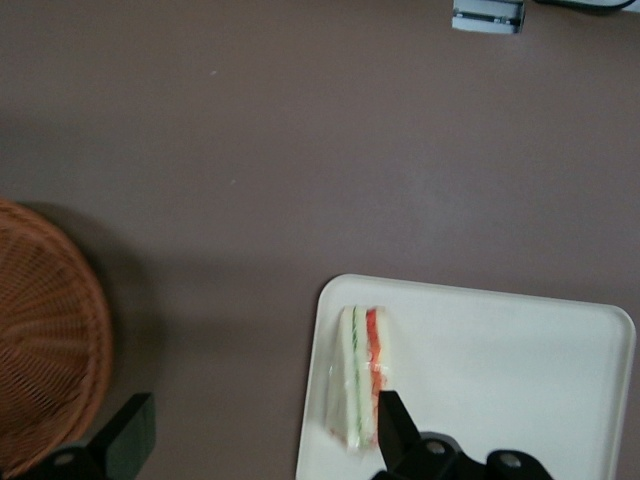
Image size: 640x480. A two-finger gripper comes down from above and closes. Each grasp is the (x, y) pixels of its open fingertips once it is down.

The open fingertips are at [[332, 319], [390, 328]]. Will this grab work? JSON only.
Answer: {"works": false, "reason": "slips"}

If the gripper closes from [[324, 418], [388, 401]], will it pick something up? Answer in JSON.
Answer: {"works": true}

